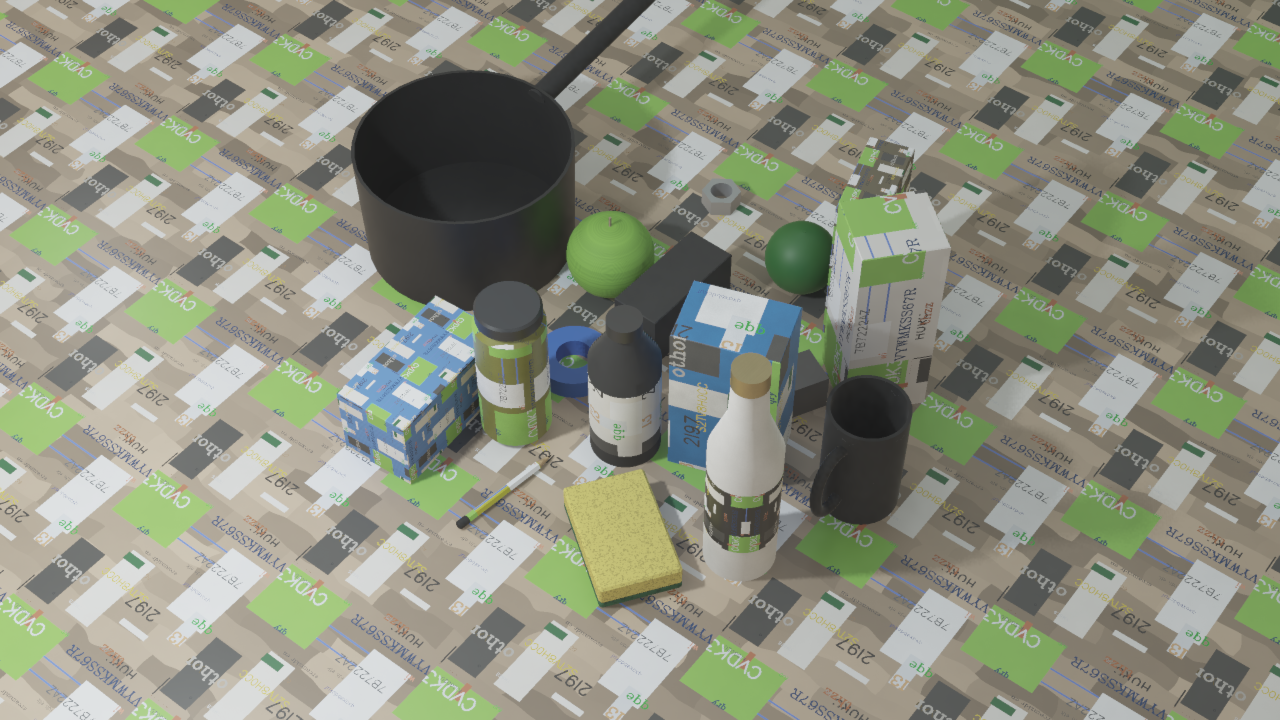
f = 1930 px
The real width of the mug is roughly 0.2 feet.
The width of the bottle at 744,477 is 0.2 feet.
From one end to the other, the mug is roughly 0.4 feet.
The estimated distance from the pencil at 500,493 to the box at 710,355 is 0.7 feet.
